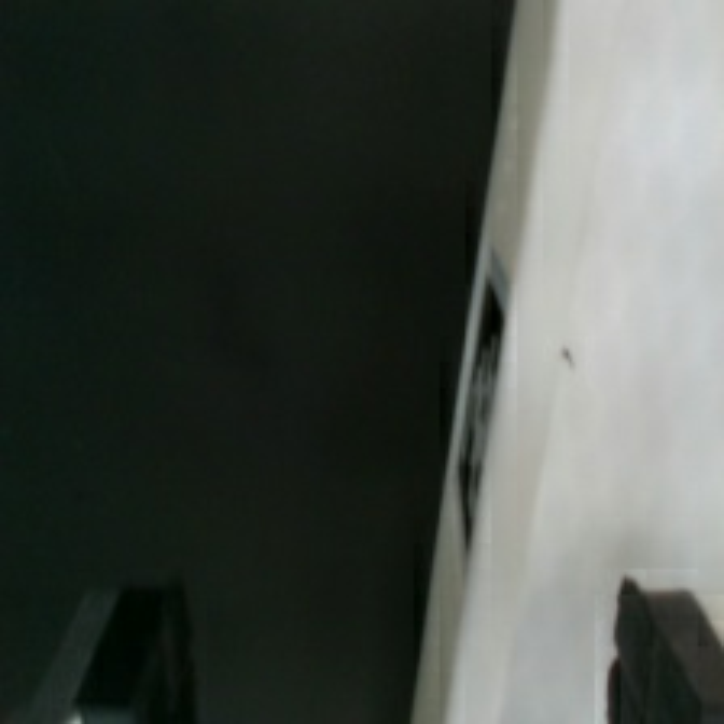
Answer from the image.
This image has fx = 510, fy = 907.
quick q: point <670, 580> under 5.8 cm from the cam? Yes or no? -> no
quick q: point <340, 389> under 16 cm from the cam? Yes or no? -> yes
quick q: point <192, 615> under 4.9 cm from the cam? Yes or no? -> no
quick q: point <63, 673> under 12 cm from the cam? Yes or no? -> yes
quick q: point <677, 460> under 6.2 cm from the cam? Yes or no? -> no
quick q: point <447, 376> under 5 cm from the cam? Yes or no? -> no
